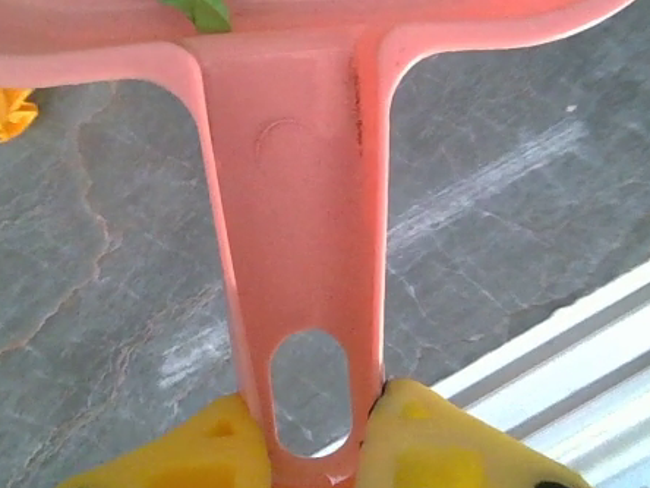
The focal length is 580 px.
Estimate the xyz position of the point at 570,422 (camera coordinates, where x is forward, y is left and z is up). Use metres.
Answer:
(0.270, -0.111, -0.081)

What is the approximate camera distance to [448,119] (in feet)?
0.73

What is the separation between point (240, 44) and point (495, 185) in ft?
0.58

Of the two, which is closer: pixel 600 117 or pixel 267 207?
pixel 267 207

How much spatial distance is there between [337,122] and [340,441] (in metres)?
0.21

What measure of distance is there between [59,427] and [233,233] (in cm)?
20.4

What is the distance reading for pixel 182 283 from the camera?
0.23 m

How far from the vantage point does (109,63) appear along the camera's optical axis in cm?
6.9

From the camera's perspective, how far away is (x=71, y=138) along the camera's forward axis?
0.681 feet

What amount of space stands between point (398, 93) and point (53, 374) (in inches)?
7.01

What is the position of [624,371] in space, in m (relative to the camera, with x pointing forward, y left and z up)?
(0.266, -0.135, -0.057)

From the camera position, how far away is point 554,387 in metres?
0.26

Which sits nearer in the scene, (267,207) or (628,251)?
(267,207)

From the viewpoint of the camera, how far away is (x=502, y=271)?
0.24 m

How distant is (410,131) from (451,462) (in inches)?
6.51

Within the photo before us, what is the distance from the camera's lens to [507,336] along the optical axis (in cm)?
25.2

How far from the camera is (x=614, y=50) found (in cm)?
22.1

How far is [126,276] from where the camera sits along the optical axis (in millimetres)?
225

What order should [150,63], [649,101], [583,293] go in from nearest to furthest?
[150,63]
[649,101]
[583,293]

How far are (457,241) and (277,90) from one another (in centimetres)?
17.5

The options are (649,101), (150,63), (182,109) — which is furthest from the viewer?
(649,101)

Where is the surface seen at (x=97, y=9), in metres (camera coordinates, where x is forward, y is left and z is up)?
(0.092, 0.038, 0.039)

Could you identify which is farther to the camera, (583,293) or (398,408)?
(583,293)
